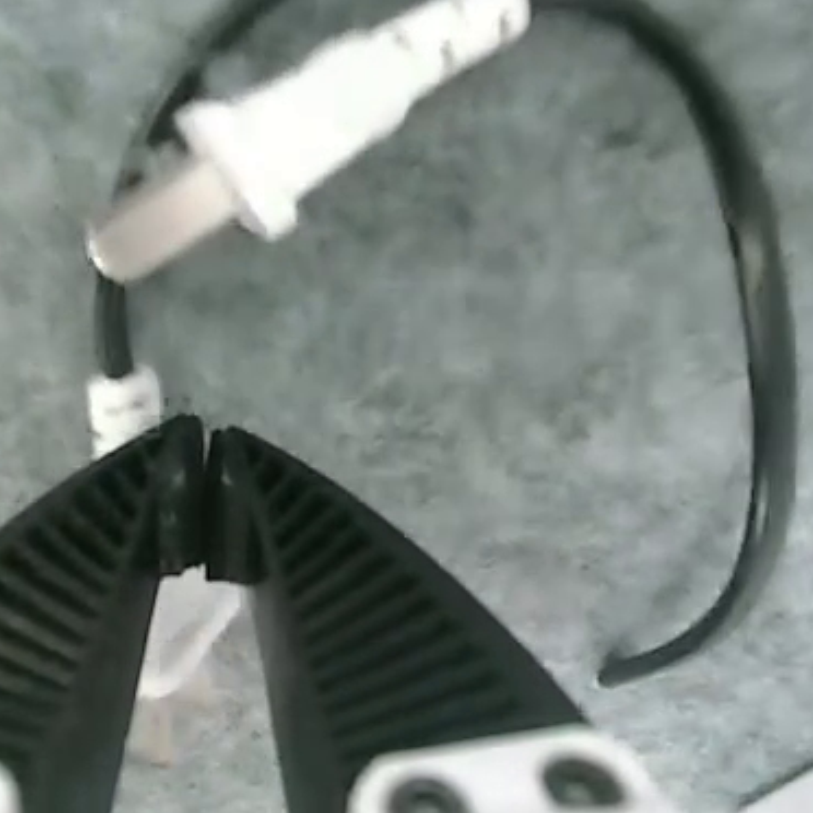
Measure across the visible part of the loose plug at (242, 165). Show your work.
True span ≈ 5.2 cm
Endpoints: (89, 233), (487, 58)
Apparent span = √((487 - 89)² + (233 - 58)²) = 435 px
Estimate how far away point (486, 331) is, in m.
0.131
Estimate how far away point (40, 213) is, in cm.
12.2
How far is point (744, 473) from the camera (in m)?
0.142
